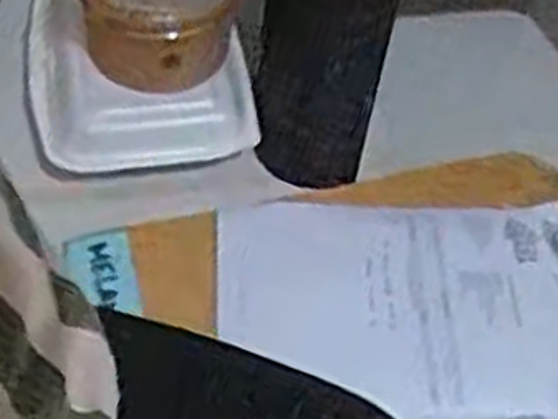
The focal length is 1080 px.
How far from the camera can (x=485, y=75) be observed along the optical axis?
2.670 ft

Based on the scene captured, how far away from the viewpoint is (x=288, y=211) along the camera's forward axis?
69.6 centimetres

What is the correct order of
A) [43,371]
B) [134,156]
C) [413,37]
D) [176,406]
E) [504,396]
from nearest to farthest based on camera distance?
[43,371] → [176,406] → [504,396] → [134,156] → [413,37]

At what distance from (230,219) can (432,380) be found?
163 mm

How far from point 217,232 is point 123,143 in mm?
83

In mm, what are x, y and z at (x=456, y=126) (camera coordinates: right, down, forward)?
(143, -67, 866)

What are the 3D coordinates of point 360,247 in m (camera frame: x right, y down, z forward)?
(0.051, 0.024, 0.672)

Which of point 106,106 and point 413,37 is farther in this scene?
point 413,37

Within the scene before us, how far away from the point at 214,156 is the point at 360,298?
12.7 cm

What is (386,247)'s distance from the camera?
66.9 centimetres

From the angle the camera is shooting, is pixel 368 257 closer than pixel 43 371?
No

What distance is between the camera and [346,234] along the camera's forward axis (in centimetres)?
67.8

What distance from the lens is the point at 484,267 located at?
66.2 centimetres

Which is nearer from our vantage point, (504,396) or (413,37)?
(504,396)

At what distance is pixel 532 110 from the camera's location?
0.820 m

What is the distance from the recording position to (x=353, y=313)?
669 millimetres

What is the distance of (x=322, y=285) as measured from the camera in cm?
67.6

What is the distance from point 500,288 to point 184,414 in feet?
1.056

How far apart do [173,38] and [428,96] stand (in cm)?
29.3

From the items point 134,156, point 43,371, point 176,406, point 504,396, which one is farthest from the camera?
point 134,156

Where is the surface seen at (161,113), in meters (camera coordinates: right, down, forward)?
(-0.073, -0.059, 0.663)

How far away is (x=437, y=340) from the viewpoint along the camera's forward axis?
2.138 ft

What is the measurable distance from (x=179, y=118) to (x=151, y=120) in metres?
0.018
